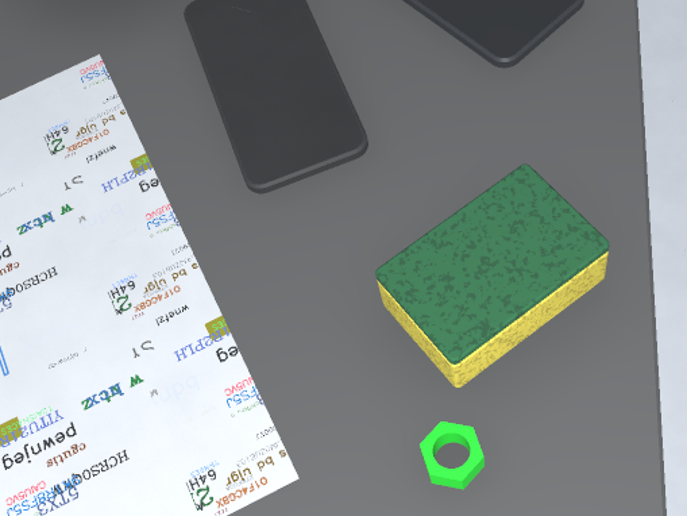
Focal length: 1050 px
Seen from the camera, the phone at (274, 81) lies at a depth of 23 inches.
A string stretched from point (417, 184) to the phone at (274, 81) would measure 4 inches.
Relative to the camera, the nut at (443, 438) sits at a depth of 19 inches.
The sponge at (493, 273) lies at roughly 19 inches from the camera.
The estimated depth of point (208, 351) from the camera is 21 inches.
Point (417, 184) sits 22 inches from the camera.
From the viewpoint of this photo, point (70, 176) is 23 inches away.
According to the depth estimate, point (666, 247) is 57 inches from the camera.
